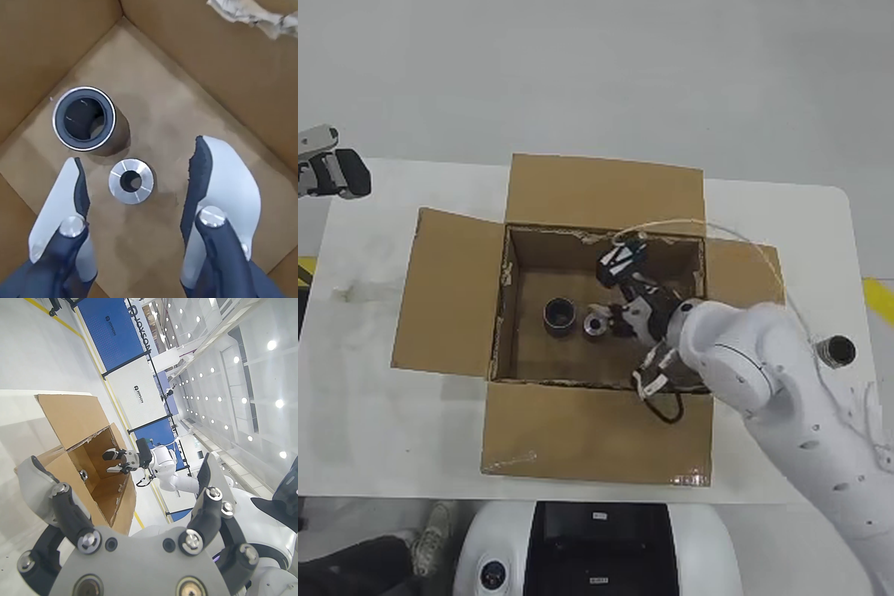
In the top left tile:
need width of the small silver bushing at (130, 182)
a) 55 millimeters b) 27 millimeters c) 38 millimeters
c
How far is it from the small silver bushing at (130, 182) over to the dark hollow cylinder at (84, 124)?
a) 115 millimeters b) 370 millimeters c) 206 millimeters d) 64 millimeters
d
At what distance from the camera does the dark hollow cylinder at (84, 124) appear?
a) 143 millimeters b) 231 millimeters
b
